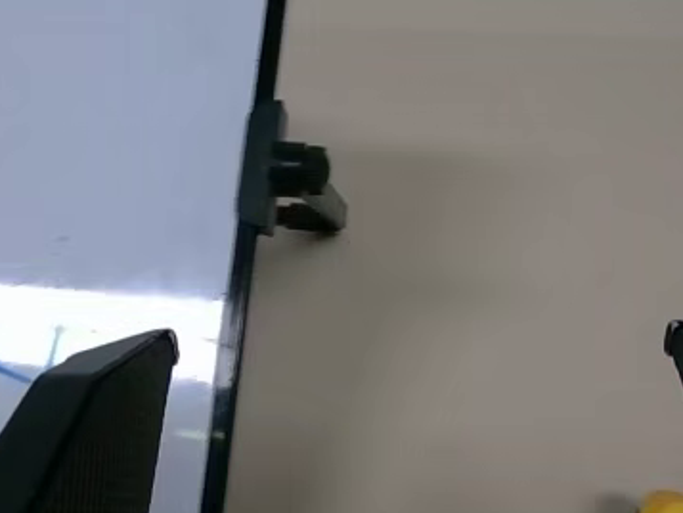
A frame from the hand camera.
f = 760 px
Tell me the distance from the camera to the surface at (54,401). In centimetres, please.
The camera depth at the surface at (54,401) is 7.3 centimeters.
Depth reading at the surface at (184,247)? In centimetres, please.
Along the camera's viewing axis, the surface at (184,247) is 19.7 centimeters out.
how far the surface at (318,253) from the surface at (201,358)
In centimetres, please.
The Euclidean distance from the surface at (318,253) to the surface at (201,358) measures 11.1 centimeters.
